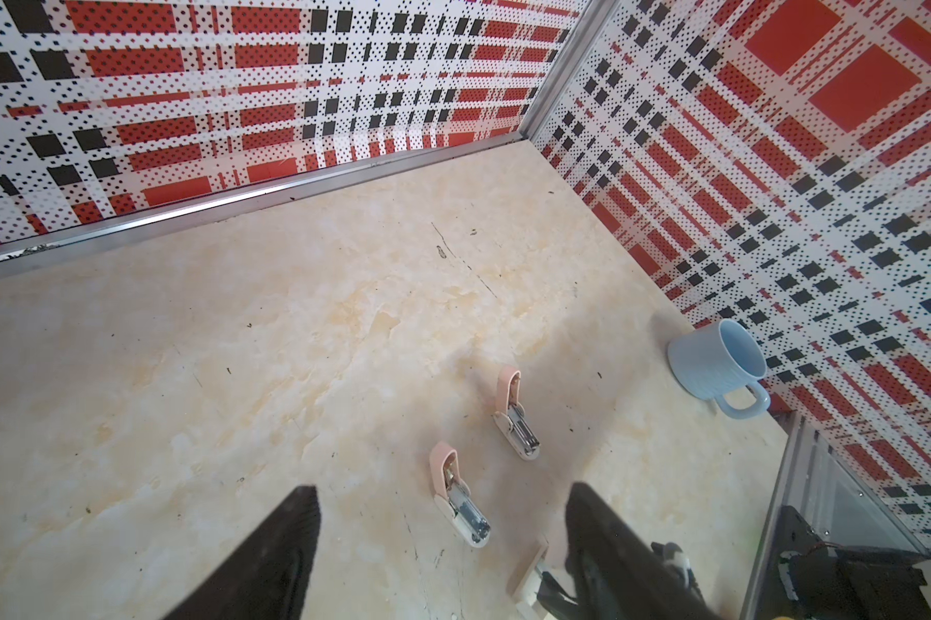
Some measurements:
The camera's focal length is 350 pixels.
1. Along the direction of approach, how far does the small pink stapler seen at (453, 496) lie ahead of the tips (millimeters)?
166 millimeters
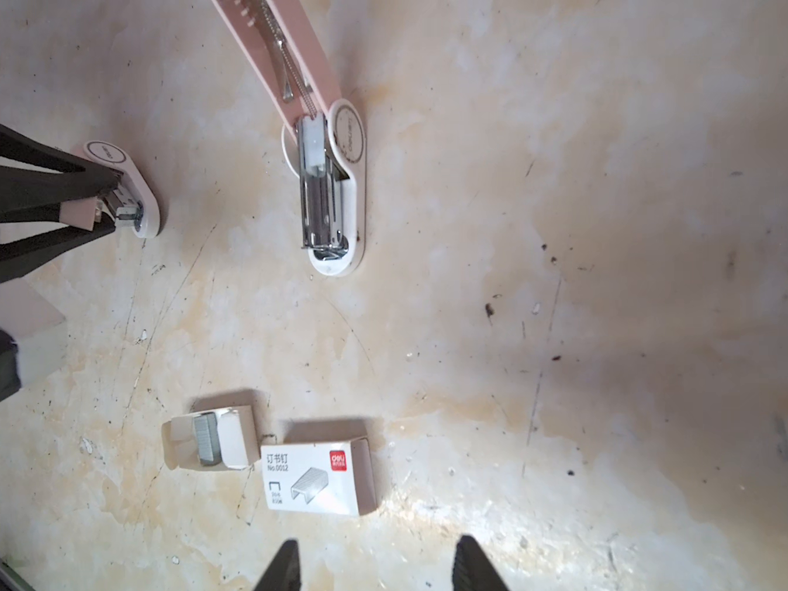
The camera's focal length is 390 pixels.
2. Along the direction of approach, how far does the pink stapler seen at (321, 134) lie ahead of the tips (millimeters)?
121 millimeters
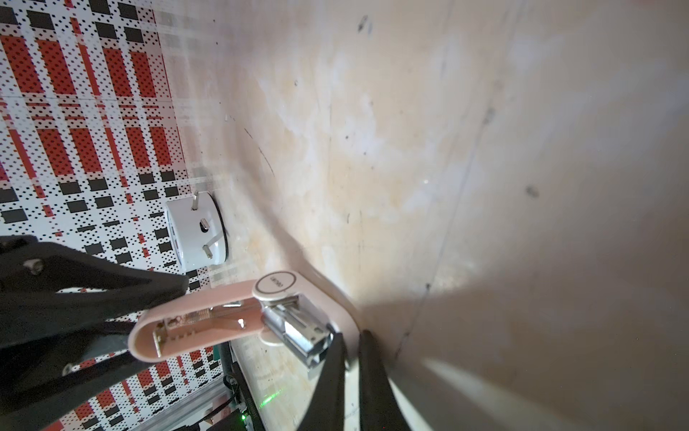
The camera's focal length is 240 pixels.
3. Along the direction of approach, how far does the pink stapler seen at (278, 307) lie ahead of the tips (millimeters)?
22 millimeters
